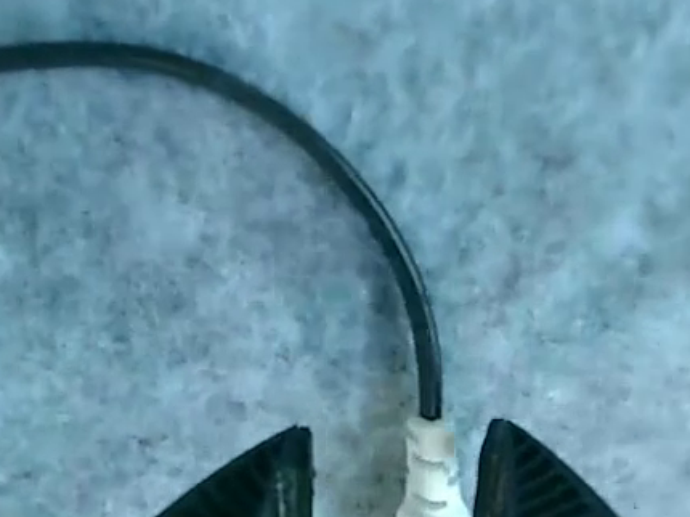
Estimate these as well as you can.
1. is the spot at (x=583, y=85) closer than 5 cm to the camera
Nope.
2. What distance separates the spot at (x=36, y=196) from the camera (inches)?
Roughly 4.6 in.
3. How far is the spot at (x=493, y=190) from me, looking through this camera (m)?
Roughly 0.118 m.
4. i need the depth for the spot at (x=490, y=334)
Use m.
Roughly 0.127 m.
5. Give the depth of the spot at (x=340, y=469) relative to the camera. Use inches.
Roughly 5.4 in.
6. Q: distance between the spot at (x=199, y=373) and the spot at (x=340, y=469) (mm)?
Roughly 33 mm.
